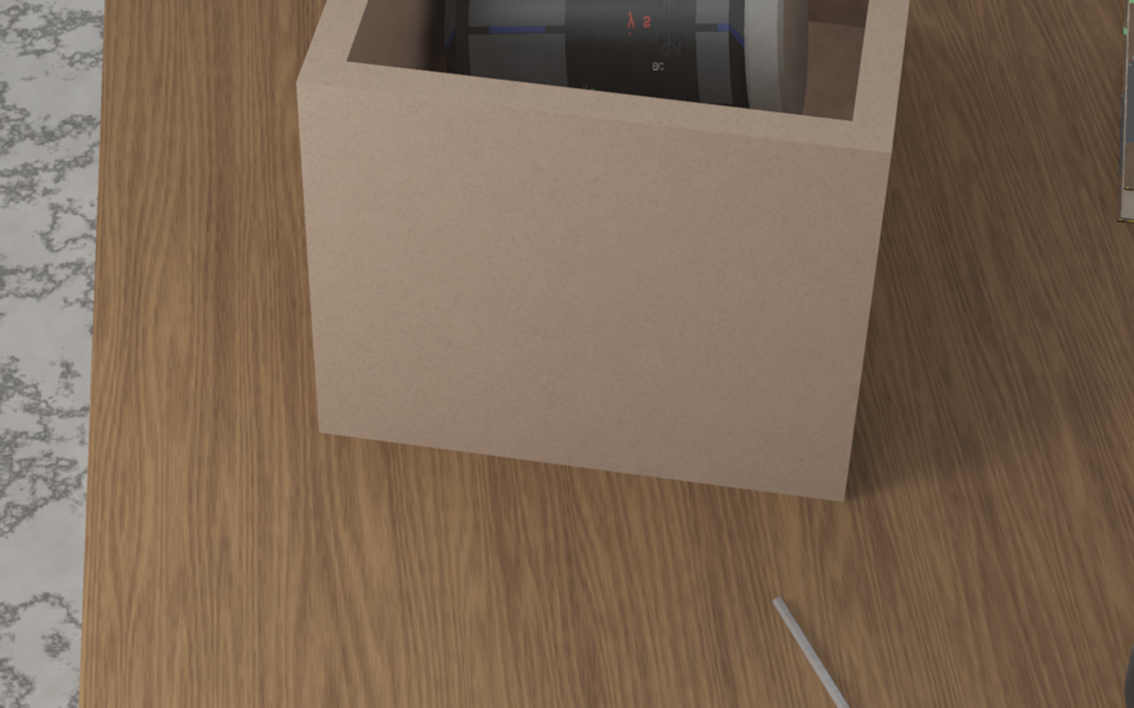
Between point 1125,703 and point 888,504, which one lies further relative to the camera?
point 888,504

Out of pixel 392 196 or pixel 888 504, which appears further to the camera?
pixel 888 504

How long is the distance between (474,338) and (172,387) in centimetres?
13.6

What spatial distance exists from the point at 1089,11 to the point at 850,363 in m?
0.340

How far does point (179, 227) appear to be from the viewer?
1.102 metres

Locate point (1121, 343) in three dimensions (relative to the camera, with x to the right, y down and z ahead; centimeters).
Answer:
(22.0, -0.4, 106.4)

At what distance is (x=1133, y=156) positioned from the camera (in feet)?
3.666

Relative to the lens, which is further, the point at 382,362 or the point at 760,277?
the point at 382,362

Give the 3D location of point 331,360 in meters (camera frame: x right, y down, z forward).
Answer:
(-0.087, 0.002, 0.992)

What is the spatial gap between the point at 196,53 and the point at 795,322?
1.197 feet

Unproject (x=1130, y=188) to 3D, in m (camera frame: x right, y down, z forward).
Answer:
(0.231, -0.068, 1.103)

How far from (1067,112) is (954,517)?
0.249 meters

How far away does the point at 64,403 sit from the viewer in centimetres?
188.9

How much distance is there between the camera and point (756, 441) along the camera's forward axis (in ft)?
3.233

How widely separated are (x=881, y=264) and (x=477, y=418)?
196mm

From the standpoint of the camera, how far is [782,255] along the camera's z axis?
3.018 ft

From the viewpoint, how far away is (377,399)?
3.289 feet

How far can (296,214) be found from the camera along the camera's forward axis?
43.66 inches

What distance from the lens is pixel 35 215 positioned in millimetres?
2029

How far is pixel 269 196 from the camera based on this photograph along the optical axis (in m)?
1.117

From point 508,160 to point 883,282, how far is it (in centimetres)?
23.3
